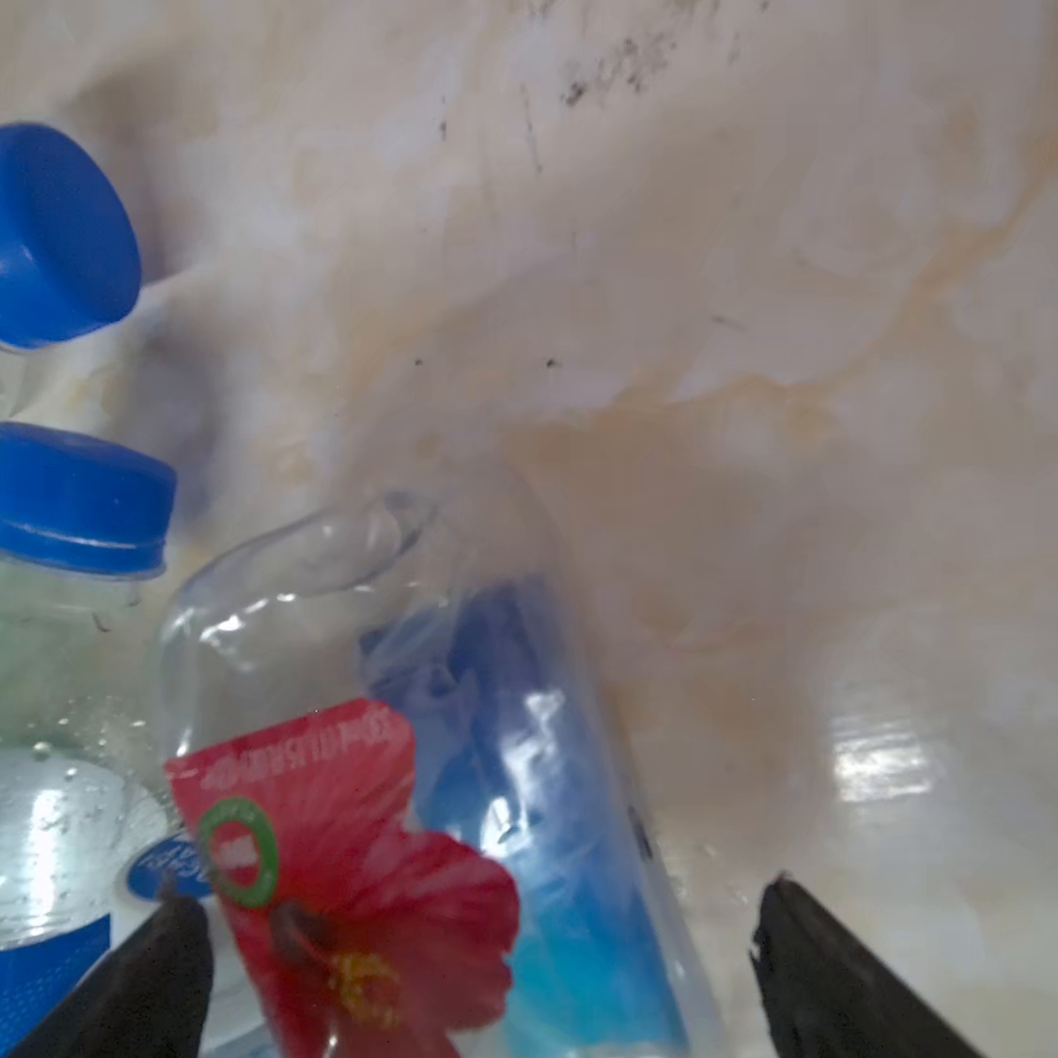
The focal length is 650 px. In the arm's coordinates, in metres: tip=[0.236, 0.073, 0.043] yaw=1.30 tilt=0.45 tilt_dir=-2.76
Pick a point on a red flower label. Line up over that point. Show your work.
Red flower label: at (445, 900)
Going straight down, the gripper lands at: (473, 922)
Error right in the image ≈ 0.002 m
Error up in the image ≈ 0.016 m
Image right, in the arm's axes = (cos(yaw), sin(yaw)) = (cos(1.30), sin(1.30)) = (0.267, 0.964)
Image up, in the arm's axes = (-sin(yaw), cos(yaw)) = (-0.964, 0.267)
Move = error right × image right + error up × image up = 0.002 × (0.267, 0.964) + 0.016 × (-0.964, 0.267) = (-0.015, 0.006) m
New position = tip + move = (0.236, 0.073) + (-0.015, 0.006) = (0.221, 0.079) m
Distance to move = √((-0.015)² + 0.006²) = 0.016 m
Lined up to begin with (within 0.02 m)? 0.016 < 0.02, so yes
